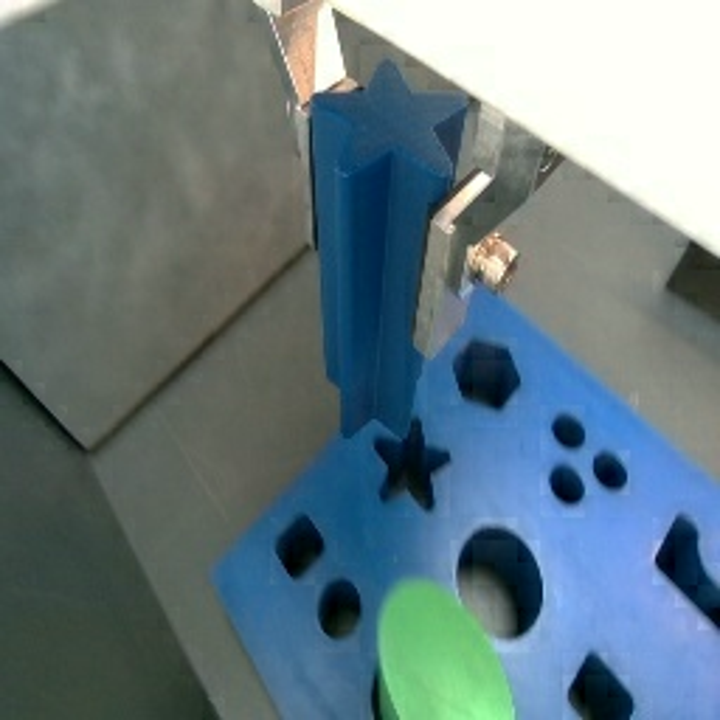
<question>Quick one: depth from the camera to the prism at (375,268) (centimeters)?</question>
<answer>13.0</answer>
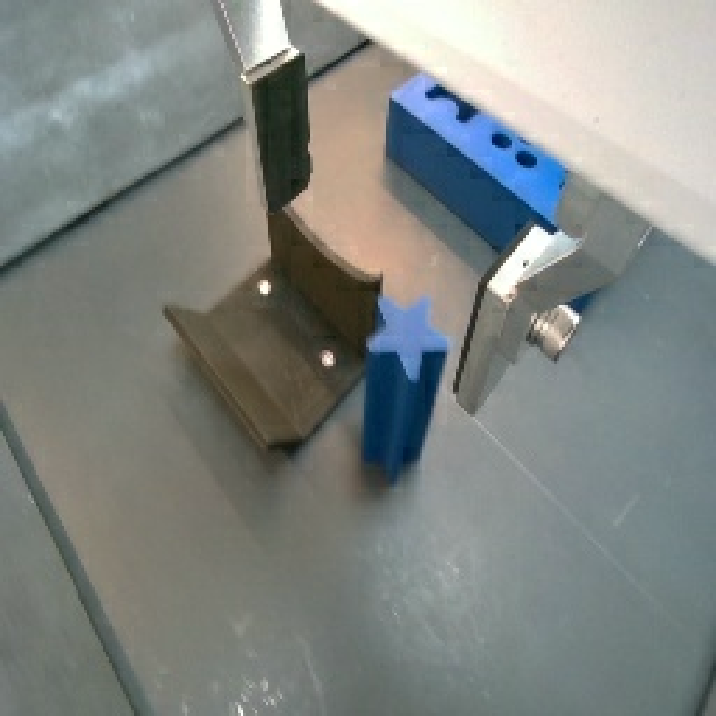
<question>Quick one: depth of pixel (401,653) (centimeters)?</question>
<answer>25.5</answer>
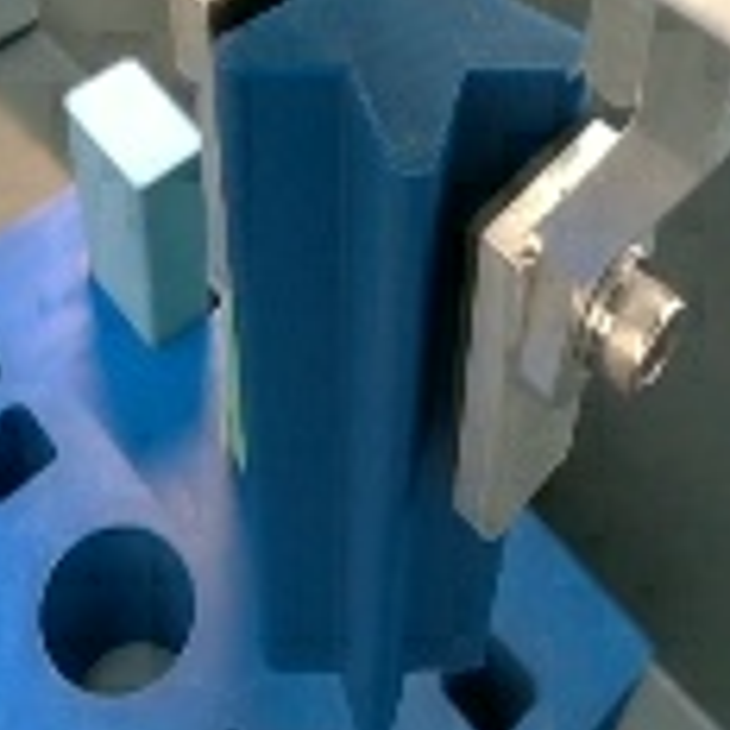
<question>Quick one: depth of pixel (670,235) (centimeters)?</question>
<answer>30.3</answer>
